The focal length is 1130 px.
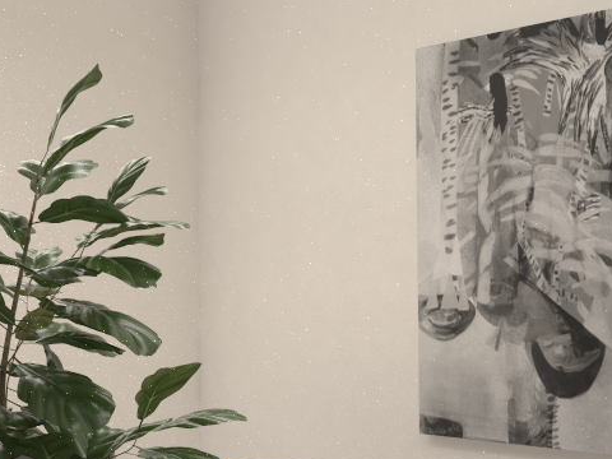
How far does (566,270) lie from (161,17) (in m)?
1.87

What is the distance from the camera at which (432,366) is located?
3.46m

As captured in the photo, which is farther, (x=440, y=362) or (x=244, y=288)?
(x=244, y=288)

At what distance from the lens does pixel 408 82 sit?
11.9 ft

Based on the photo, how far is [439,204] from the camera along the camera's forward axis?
3464 millimetres

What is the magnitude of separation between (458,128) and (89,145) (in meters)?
1.32

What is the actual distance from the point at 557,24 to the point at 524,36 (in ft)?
0.35

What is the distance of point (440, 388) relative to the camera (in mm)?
3434

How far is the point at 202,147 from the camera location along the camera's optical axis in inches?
169

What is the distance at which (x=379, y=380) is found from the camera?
3.66m

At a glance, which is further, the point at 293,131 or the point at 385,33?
the point at 293,131

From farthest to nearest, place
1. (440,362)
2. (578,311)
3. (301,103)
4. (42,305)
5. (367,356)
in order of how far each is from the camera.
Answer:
(301,103), (367,356), (440,362), (578,311), (42,305)

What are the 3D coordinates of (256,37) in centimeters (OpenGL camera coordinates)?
(-18, 69, -411)

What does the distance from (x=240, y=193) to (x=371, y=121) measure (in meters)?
0.66

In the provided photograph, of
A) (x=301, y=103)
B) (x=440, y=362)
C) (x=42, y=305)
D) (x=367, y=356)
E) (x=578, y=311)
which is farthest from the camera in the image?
(x=301, y=103)

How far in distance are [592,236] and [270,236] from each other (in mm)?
1276

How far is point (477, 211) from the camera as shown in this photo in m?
3.37

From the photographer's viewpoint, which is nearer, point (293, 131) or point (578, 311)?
point (578, 311)

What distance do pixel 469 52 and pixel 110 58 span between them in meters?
1.34

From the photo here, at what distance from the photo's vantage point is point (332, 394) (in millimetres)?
3797

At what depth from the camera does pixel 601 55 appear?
3.12m

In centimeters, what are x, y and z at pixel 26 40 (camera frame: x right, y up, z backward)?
(-95, 64, -378)

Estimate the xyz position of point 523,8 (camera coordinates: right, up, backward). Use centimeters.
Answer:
(62, 64, -335)
